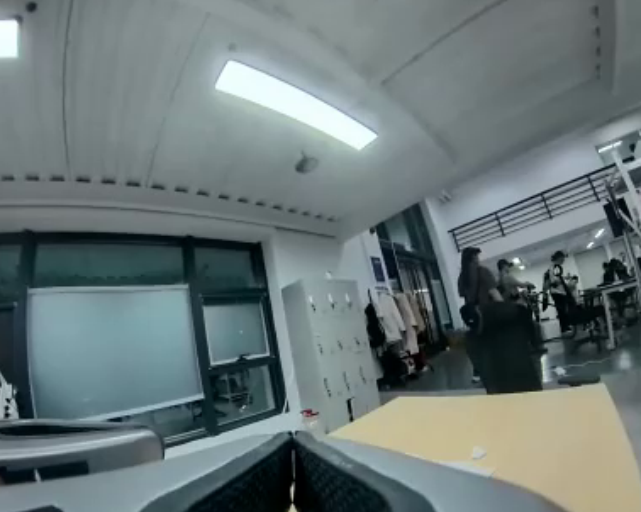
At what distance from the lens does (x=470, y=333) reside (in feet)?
4.030

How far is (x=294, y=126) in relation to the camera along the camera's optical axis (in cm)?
207.5

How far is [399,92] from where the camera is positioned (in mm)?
1906

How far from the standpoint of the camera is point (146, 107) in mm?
1489

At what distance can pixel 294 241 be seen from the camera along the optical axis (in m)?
3.334

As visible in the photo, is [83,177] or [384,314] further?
[384,314]

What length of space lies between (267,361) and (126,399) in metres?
1.550

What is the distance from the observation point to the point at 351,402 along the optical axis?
243.1 centimetres

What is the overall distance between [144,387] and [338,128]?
2.715m

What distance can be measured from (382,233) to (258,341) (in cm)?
333.2

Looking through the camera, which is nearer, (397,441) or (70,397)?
(397,441)

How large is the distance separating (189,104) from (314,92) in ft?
2.903

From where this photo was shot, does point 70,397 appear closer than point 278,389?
Yes

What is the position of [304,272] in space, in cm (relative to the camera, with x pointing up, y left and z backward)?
(-20.1, 20.3, -326.1)

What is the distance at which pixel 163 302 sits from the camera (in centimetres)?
231.1

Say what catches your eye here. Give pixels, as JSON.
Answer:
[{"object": "table", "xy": [551, 448]}]

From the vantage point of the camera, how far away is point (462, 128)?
236.4cm

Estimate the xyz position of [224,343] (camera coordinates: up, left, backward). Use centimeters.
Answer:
(-92.9, 104.1, -254.8)
